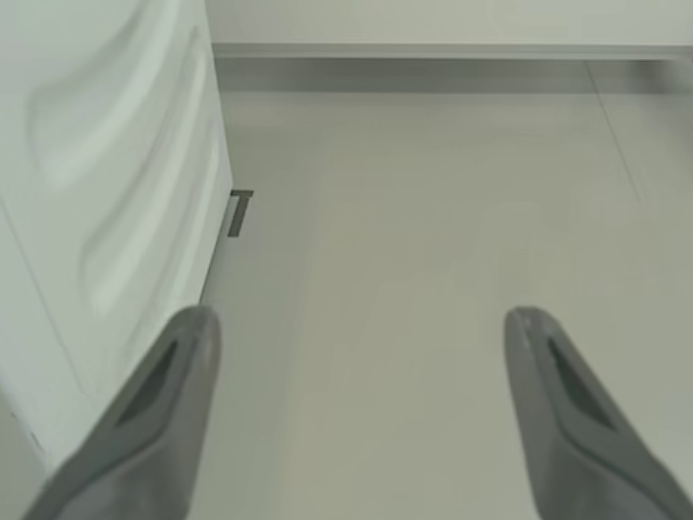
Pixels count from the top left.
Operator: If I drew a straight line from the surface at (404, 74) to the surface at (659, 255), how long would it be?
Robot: Looks like 0.499 metres.
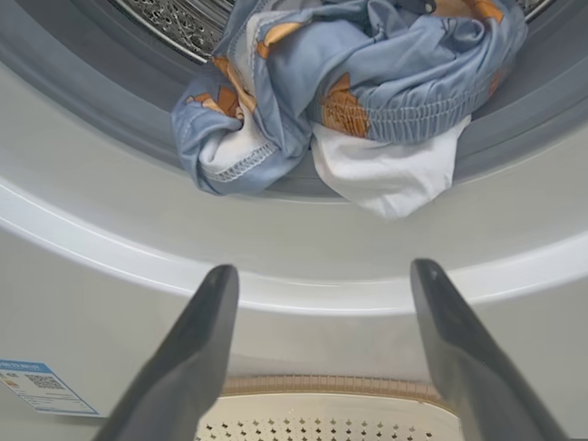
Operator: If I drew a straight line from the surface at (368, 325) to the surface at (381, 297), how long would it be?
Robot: Looks like 0.022 metres.
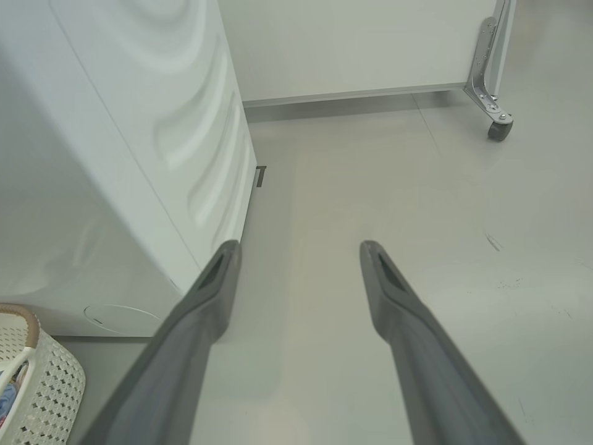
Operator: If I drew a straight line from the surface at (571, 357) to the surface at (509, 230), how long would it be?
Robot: Looks like 0.244 metres.
